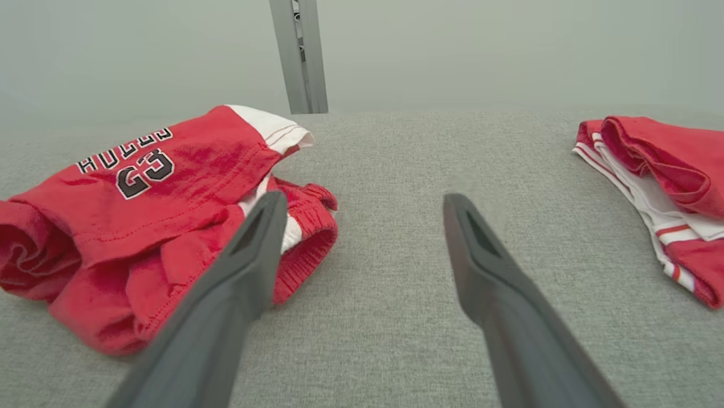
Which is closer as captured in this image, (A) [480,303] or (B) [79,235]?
(A) [480,303]

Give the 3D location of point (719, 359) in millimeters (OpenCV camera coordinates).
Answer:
(173, 75, 195)

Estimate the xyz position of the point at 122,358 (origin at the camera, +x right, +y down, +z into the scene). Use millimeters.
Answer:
(-127, 82, 210)

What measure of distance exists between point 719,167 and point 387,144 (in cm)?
24.1

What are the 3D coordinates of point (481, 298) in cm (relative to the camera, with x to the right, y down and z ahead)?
(2.4, 1.9, 8.2)

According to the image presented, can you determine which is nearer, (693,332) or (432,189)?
(693,332)

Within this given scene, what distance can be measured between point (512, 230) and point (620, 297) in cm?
7.0

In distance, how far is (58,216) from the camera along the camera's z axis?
0.195 meters

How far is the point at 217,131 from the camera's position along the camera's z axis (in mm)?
250

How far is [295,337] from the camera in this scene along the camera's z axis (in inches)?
8.42

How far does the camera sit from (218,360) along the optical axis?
6.7 centimetres

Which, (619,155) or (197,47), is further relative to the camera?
(197,47)

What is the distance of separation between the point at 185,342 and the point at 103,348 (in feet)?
0.548

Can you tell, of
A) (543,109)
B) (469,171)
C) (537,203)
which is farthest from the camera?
(543,109)

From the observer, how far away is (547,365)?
0.064 m

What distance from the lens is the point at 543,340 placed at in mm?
68

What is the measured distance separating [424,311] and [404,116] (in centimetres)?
26.2

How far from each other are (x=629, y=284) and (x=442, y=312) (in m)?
0.109

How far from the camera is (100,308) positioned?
0.191 meters

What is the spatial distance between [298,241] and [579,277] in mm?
163

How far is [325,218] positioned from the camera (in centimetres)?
21.8

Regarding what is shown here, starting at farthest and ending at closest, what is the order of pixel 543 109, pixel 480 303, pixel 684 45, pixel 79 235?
pixel 684 45
pixel 543 109
pixel 79 235
pixel 480 303

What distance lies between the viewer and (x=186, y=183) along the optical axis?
0.795 ft
